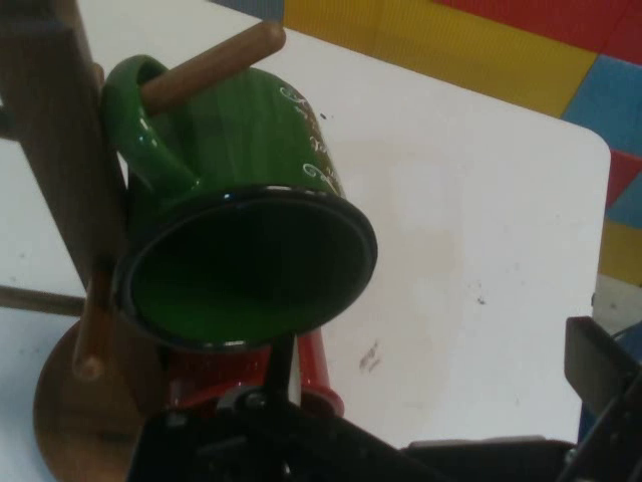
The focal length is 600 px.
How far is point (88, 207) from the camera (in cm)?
20.4
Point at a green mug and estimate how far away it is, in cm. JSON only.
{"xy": [251, 251], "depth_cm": 27.1}
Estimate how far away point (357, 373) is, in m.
0.439
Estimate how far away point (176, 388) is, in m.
0.304
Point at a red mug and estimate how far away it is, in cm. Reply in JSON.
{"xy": [199, 377], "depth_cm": 29.4}
